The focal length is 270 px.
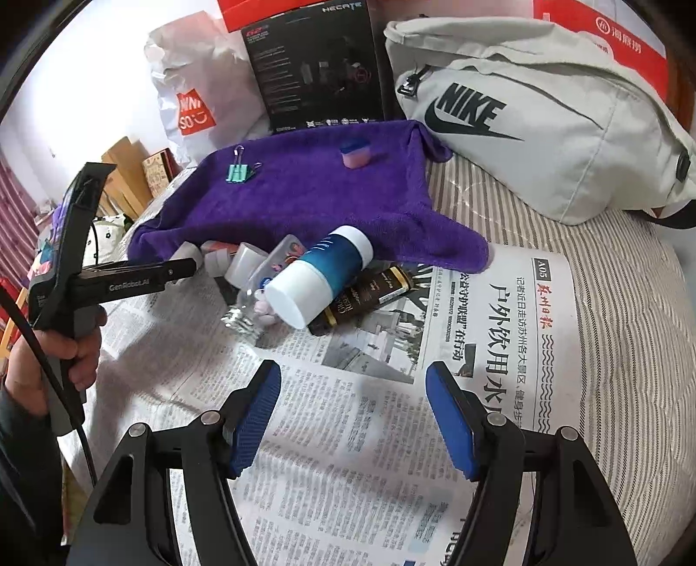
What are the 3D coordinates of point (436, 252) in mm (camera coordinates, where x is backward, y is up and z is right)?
(-186, 32, 60)

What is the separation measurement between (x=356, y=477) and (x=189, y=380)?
5.56 inches

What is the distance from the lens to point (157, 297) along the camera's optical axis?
0.767ft

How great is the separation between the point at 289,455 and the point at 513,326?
6.30 inches

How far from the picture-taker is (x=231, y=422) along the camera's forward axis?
0.070 m

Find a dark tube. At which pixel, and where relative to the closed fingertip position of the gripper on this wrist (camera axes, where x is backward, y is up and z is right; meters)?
(370, 296), offset (-0.050, 0.036, 0.010)

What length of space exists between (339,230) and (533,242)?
170 millimetres

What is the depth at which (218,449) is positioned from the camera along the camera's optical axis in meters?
0.062

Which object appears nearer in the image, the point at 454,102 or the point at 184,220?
the point at 454,102

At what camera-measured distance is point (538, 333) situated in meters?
0.146

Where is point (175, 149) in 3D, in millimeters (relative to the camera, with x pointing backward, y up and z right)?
(-400, 302, -368)

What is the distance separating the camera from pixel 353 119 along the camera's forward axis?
35.8 centimetres

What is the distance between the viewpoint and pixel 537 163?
178 mm

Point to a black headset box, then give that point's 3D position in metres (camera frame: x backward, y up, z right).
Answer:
[318,70], at (-0.292, 0.339, -0.054)

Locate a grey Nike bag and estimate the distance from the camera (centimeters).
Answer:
[544, 131], 15.2 centimeters

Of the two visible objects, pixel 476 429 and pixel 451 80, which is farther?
pixel 451 80

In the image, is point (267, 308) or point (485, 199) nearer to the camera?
point (267, 308)

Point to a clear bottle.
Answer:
(259, 284)

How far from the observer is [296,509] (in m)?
0.111

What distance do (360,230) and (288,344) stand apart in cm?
9.6

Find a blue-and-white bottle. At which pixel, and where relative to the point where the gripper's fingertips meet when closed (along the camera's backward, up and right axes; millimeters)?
(322, 274), offset (-30, 49, -20)

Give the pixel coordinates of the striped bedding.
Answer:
(631, 348)

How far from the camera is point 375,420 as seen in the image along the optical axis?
141mm
